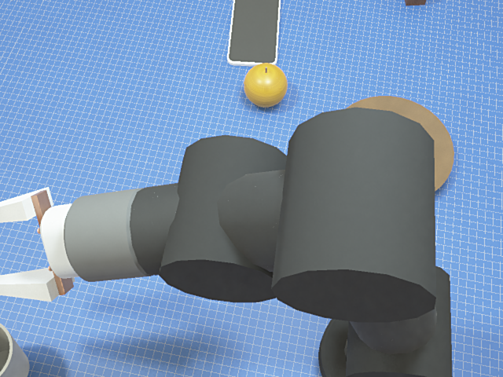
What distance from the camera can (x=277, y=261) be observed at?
1.174 ft

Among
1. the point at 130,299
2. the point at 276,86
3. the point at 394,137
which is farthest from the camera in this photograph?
the point at 276,86

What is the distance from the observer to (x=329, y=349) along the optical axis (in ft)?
2.216

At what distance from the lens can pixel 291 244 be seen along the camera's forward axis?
0.344m

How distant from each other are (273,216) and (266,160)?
0.087 m

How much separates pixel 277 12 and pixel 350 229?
684 mm

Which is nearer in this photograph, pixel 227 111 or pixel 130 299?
pixel 130 299

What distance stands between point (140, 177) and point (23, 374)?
28.3 cm

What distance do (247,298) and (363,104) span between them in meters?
0.446

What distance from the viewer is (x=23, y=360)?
673mm

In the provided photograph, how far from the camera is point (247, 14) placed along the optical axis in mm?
941

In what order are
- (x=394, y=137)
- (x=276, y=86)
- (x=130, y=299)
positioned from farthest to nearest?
(x=276, y=86), (x=130, y=299), (x=394, y=137)

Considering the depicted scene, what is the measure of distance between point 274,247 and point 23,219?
0.765 ft

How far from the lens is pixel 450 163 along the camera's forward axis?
802mm

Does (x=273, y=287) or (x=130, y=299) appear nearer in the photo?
(x=273, y=287)

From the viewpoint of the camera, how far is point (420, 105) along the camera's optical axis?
2.772 feet

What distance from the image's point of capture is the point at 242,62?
897mm

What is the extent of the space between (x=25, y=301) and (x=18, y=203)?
28.0 centimetres

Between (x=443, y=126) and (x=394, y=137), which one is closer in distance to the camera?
(x=394, y=137)

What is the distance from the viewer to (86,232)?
0.478 metres

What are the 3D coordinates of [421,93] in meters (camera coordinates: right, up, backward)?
(0.248, 0.139, -0.882)

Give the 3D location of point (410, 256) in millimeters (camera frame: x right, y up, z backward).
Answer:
(86, -37, -326)

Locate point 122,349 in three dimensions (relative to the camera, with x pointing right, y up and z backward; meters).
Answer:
(-0.151, -0.189, -0.710)
